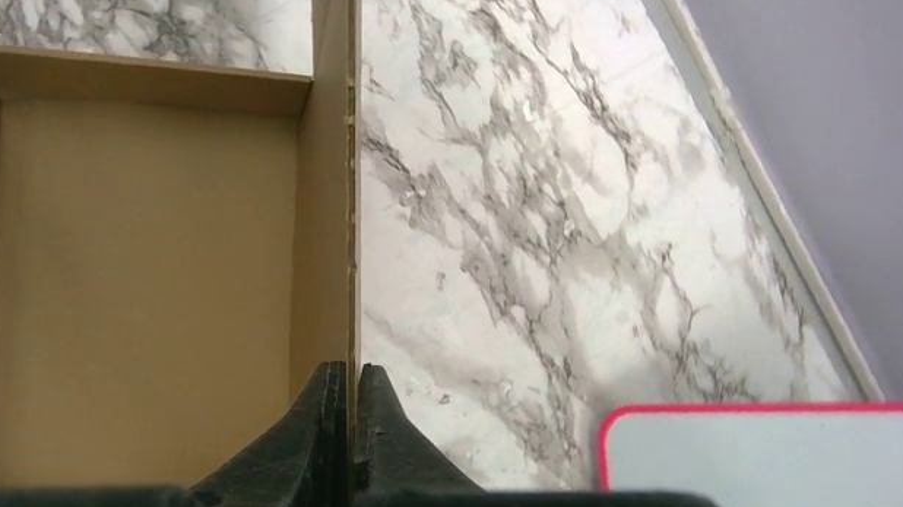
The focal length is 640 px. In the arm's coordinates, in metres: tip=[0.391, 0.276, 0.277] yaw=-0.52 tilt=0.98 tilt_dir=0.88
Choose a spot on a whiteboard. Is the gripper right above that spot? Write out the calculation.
Whiteboard: pixel (851, 487)
Going straight down, the gripper lands at: (276, 359)
Offset right in the image ≈ 0.306 m
Offset up in the image ≈ -0.074 m
Image right, in the arm's axes = (cos(yaw), sin(yaw)) = (cos(-0.52), sin(-0.52)) = (0.868, -0.497)
Image up, in the arm's axes = (-sin(yaw), cos(yaw)) = (0.497, 0.868)
Move = offset right · image right + offset up · image up = 0.306 · (0.868, -0.497) + (-0.074) · (0.497, 0.868) = (0.229, -0.216) m
Goal = tip + move = (0.391, 0.276) + (0.229, -0.216) = (0.620, 0.060) m
Length of the move = √(0.229² + (-0.216)²) = 0.315 m
Lined up (within 0.02 m)? 0.315 ≥ 0.02, so no
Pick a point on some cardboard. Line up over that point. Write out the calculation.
Cardboard: pixel (145, 265)
Going straight down, the gripper lands at: (276, 359)
Offset right in the image ≈ -0.077 m
Offset up in the image ≈ 0.056 m
Image right, in the arm's axes = (cos(yaw), sin(yaw)) = (cos(-0.52), sin(-0.52)) = (0.868, -0.497)
Image up, in the arm's axes = (-sin(yaw), cos(yaw)) = (0.497, 0.868)
Move = offset right · image right + offset up · image up = -0.077 · (0.868, -0.497) + 0.056 · (0.497, 0.868) = (-0.039, 0.087) m
Goal = tip + move = (0.391, 0.276) + (-0.039, 0.087) = (0.352, 0.363) m
Length of the move = √((-0.039)² + 0.087²) = 0.095 m
Lined up already (within 0.02 m)? 0.095 ≥ 0.02, so no
